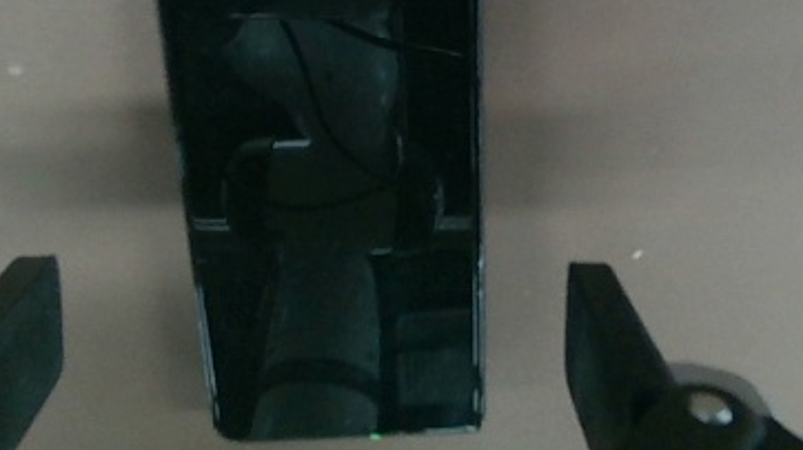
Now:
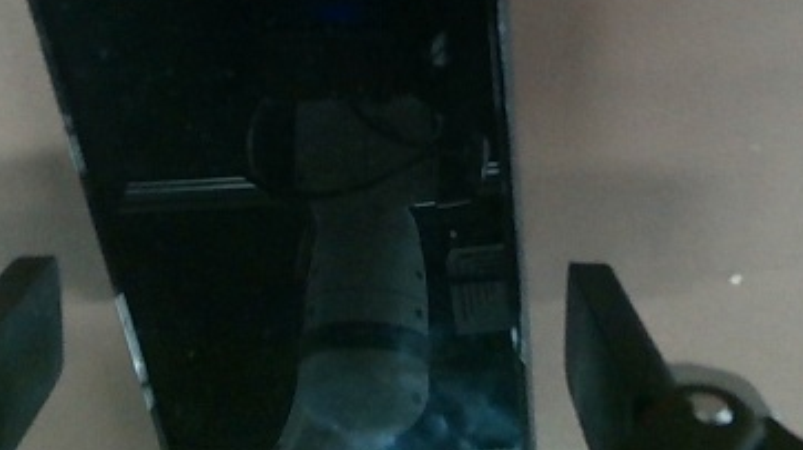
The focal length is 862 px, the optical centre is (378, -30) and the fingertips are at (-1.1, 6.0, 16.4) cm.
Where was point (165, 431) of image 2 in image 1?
[211, 342]
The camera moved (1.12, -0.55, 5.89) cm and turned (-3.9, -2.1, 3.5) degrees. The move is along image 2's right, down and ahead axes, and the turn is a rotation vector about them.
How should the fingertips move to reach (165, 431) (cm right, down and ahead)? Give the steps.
In image 1: (211, 342)
Lens distortion: small
Without the rotation = (211, 342) rotated by (3.9, 2.1, -3.5) degrees = (268, 281)
Disparity in y = 281 − 431 = -150 px
Pixels from centre = 281 − (-30) = 311 px
Depth = (focal length × move down − pixels from centre × move ahead) ÷ disparity = (862 × (-0.55) − 311 × 5.89) ÷ (-150) = (-474.1 − 1831.79) ÷ (-150) = -2305.89 ÷ (-150) = 15.4 cm
Right of the camera = (x − centre x) × depth ÷ focal length = (165 − 378) × 15.4 ÷ 862 = -3.8 cm
Down from the camera = (y − centre y) × depth ÷ focal length = (431 − (-30)) × 15.4 ÷ 862 = 8.2 cm
From the fingertips = (right, down, depth) − fingertips = (-3.8, 8.2, 15.4) − (-1.1, 6.0, 16.4) = (-2.7, 2.2, -1.0) cm
Would the fingertips close on that exact spot? no
